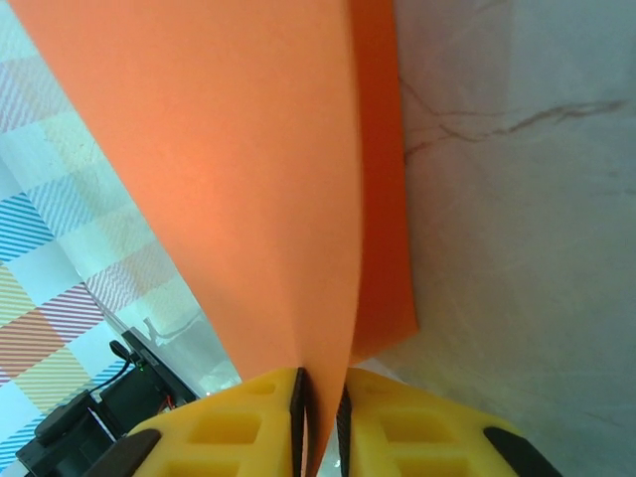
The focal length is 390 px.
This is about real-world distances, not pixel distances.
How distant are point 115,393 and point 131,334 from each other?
0.100m

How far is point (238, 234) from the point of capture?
0.331 ft

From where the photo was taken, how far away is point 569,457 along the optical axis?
0.226 feet

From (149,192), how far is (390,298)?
3.73 inches

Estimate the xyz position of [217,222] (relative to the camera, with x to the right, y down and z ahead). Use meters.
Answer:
(-0.026, -0.005, 0.106)

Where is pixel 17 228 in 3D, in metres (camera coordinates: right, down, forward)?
(-0.461, -0.019, 0.602)

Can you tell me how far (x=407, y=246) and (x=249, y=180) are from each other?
3.7 cm

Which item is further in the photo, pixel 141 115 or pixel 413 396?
pixel 141 115

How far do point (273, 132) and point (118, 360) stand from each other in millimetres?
808

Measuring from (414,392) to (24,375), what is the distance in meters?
0.779

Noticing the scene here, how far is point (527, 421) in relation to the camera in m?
0.072

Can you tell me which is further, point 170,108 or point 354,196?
point 170,108

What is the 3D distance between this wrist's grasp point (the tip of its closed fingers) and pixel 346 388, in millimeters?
16

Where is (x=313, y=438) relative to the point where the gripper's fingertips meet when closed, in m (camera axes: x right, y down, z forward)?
(-0.001, 0.013, 0.001)

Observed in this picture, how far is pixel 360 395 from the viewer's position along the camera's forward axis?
7.4 centimetres

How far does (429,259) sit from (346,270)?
0.015 meters

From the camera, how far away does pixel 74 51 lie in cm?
12.1

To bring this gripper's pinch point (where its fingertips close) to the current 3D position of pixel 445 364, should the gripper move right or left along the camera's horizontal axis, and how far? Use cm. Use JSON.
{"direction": "right", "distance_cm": 2.6}

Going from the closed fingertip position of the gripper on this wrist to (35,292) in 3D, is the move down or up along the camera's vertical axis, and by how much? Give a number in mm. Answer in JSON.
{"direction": "down", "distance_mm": 51}

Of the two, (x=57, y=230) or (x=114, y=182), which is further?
(x=57, y=230)

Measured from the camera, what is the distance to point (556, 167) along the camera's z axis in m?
0.046

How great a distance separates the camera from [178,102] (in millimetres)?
91

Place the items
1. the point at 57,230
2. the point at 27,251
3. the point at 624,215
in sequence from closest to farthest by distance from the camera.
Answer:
the point at 624,215
the point at 57,230
the point at 27,251

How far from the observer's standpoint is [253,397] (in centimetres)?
7.4

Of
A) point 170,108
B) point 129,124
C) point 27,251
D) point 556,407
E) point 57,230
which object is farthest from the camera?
point 27,251

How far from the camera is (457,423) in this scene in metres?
0.063

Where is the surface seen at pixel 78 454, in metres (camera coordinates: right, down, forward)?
(-0.235, 0.215, 0.386)
